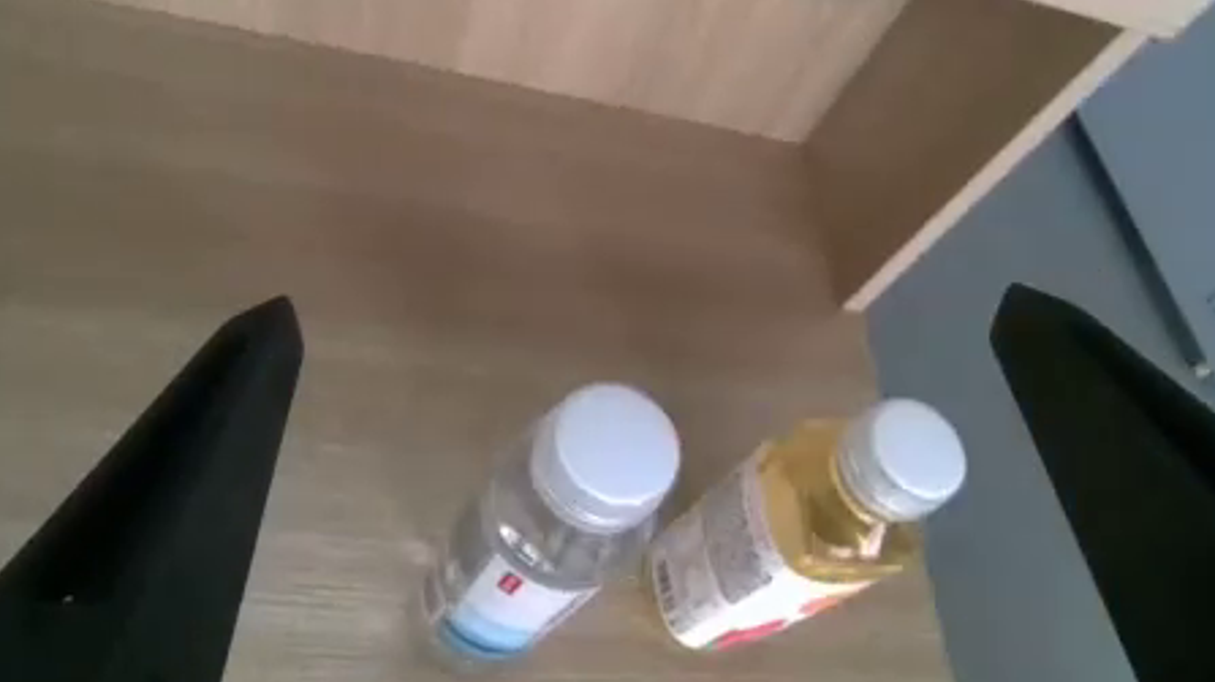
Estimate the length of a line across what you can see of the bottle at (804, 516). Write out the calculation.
True span ≈ 6.4 cm
Edges: (767, 442), (844, 595)
Apparent span = √((844 - 767)² + (595 - 442)²) = 171 px
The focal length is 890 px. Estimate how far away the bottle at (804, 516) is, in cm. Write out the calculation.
Depth = focal length · true span / apparent span = 890 · 6.4 / 171 = 33.3 cm
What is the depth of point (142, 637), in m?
0.075
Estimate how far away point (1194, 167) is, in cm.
186.6
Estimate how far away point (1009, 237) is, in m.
1.949
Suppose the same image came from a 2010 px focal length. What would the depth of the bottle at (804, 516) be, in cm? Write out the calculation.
Depth = focal length · true span / apparent span = 2010 · 6.4 / 171 = 75.2 cm
